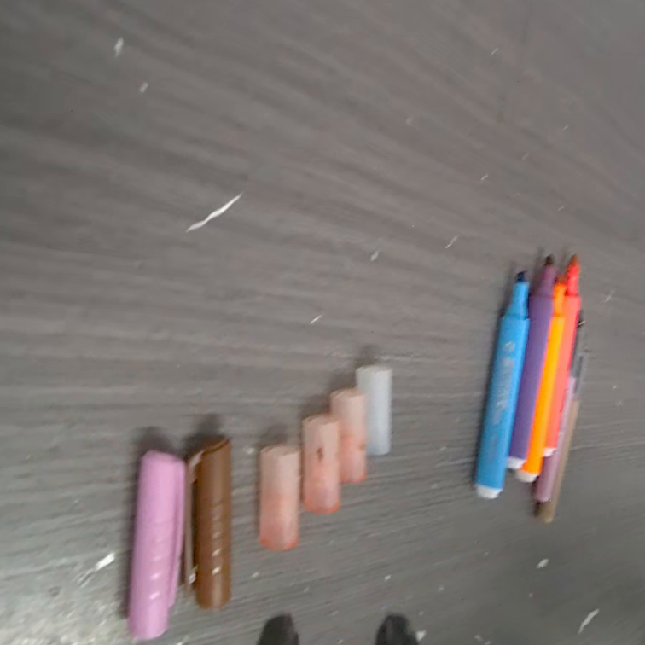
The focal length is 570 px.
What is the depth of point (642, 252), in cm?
47.5
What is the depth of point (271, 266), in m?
0.225
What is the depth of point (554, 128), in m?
0.361
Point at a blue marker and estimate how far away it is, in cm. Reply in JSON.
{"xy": [512, 331], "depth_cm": 32.9}
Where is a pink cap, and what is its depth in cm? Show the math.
Position in the image: (159, 515)
Edges: (149, 639), (166, 453)
Apparent size = √((166 − 149)² + (639 − 453)²) = 187 px
Physical size ≈ 5.9 cm
Depth = focal length × physical size / apparent size = 570 × 5.9 / 187 = 18.0 cm
